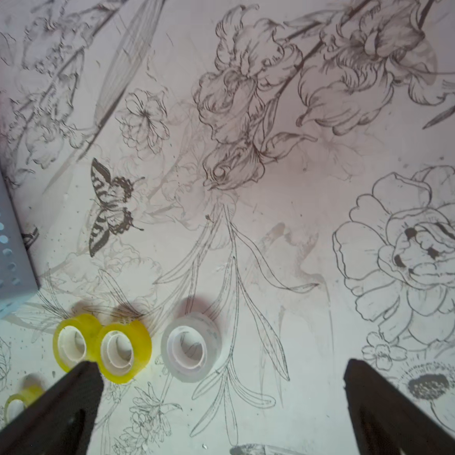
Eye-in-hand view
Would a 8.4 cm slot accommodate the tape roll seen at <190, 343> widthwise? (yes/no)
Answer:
yes
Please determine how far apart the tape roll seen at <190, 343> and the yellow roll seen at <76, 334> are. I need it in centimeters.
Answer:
It's about 12.6 cm.
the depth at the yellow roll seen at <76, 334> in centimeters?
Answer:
The yellow roll seen at <76, 334> sits about 26.5 cm away.
